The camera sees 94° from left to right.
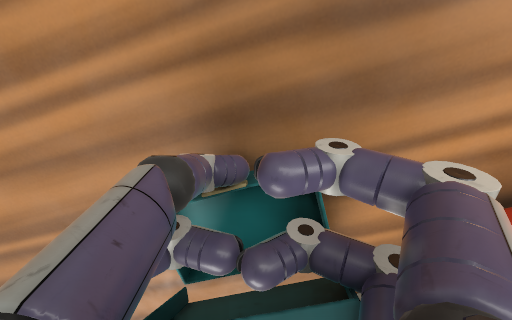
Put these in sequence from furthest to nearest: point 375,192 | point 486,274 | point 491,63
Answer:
point 491,63 > point 375,192 > point 486,274

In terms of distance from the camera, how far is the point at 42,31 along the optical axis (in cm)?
17.9

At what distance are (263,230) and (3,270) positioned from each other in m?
0.309

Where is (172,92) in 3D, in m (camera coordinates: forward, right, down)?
(0.193, -0.067, -0.054)

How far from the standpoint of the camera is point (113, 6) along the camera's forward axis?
0.562 ft

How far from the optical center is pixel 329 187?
0.133m

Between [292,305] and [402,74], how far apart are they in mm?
190

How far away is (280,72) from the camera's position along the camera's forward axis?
18.4cm

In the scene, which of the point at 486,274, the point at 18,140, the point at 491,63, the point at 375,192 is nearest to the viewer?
the point at 486,274

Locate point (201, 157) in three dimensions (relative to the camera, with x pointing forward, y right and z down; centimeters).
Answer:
(15.6, -3.6, -0.2)

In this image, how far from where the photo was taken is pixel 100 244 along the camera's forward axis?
65mm

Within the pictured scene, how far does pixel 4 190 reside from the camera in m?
0.235

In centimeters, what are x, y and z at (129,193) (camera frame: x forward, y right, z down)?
(8.5, -4.5, 1.2)

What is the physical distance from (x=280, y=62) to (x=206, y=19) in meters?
0.061

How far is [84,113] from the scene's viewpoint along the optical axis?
0.203 meters

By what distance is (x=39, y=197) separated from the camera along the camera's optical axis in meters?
0.237

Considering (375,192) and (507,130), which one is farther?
(507,130)

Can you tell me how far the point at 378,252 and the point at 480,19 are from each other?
6.91 inches

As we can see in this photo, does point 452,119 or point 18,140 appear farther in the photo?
point 18,140

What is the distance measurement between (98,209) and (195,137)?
13.5 centimetres

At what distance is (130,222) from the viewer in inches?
2.97

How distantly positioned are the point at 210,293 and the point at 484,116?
0.316 meters

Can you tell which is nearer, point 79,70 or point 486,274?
point 486,274
